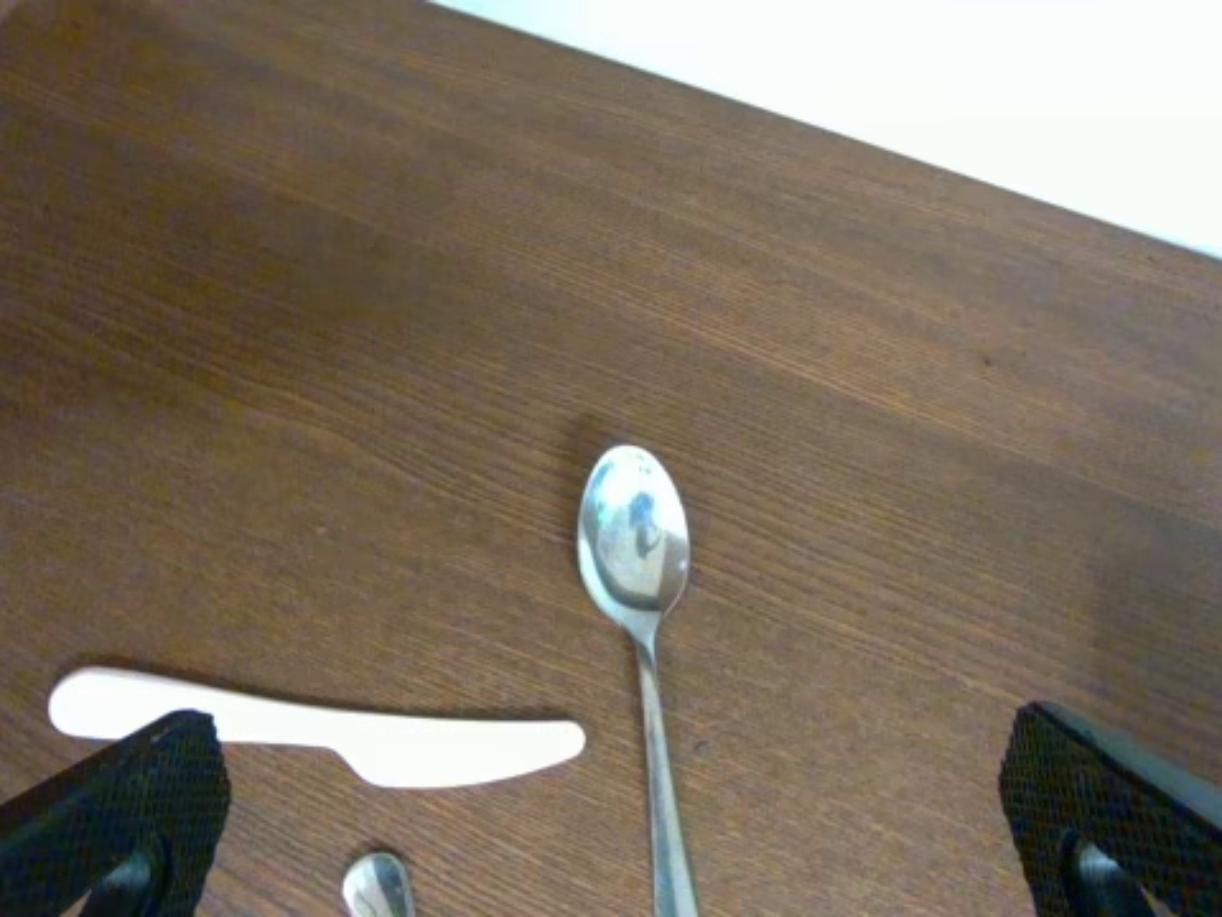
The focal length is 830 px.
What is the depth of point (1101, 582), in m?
0.317
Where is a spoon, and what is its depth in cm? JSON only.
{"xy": [632, 518], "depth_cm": 29.6}
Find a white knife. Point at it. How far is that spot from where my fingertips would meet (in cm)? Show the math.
Where the fingertips would meet: pixel (614, 753), depth ≈ 9.5 cm
White knife: pixel (411, 752), depth ≈ 27.6 cm
Ahead = object depth − fingertip depth = 27.6 − 9.5 = 18.1 cm
Right of the fingertips ≈ -7.0 cm
Down from the fingertips ≈ 6.4 cm
Straight-line distance = √(ahead² + right² + down²) = √(18.1² + (-7.0)² + 6.4²) = 20.4 cm
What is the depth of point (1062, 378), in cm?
35.8
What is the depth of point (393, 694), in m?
0.286
